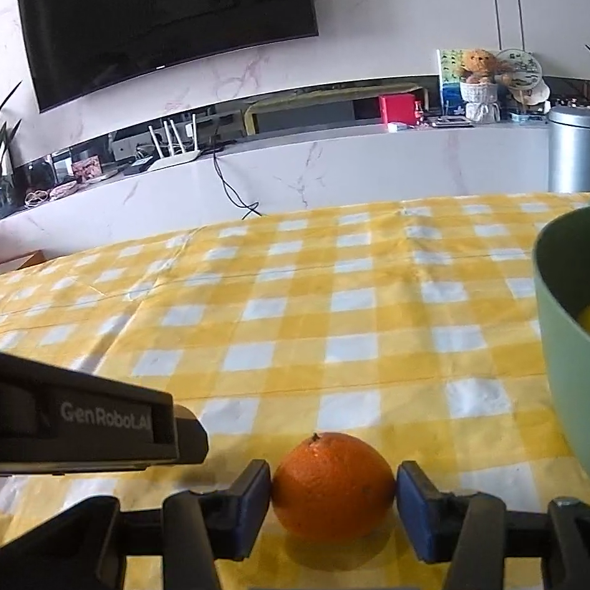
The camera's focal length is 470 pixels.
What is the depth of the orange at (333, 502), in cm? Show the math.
True size ≈ 3.3 cm
Edge pixels: (333, 432), (333, 543)
Size in the image = 543 - 432 = 111 px
Depth = focal length × true size / size in the image = 470 × 3.3 / 111 = 14.0 cm
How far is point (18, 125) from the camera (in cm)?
159.3
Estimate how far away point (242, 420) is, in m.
0.233
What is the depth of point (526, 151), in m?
1.478
